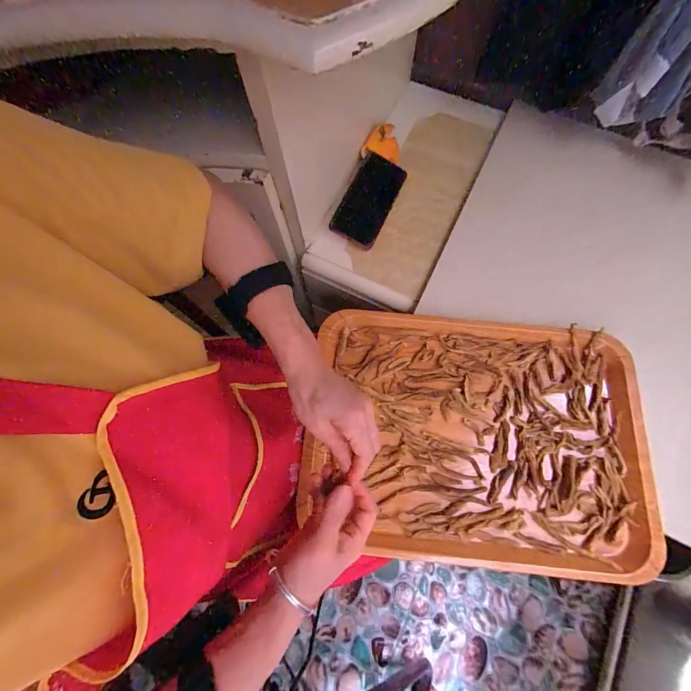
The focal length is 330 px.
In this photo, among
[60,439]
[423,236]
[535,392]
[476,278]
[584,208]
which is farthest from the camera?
[476,278]

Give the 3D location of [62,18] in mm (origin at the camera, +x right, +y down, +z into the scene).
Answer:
(-217, -250, 253)

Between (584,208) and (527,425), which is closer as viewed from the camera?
(527,425)

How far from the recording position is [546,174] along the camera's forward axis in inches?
25.46

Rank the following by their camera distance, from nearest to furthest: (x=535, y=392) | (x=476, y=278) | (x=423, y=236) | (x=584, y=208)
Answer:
(x=535, y=392) → (x=423, y=236) → (x=584, y=208) → (x=476, y=278)

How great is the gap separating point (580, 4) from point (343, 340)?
0.56 m

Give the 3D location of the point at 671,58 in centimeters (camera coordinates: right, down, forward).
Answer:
(42.5, -37.5, 43.1)

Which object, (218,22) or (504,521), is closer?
(218,22)

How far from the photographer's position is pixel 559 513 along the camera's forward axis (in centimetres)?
40.5

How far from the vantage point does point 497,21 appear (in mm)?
486

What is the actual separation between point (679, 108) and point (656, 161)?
0.08 meters

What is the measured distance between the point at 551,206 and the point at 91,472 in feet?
2.76

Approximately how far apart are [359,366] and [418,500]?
7.29 inches

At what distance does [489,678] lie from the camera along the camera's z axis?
710 millimetres

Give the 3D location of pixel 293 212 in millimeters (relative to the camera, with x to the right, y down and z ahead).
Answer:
(-72, -186, 462)

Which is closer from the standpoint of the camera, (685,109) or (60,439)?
(60,439)

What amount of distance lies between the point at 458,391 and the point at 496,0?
0.55 meters

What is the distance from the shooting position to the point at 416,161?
60.5cm

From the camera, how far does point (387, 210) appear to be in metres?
0.55

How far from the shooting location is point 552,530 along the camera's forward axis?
1.314 ft

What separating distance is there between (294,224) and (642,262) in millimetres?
765

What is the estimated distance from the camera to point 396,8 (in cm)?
24.4

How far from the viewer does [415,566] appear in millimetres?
769
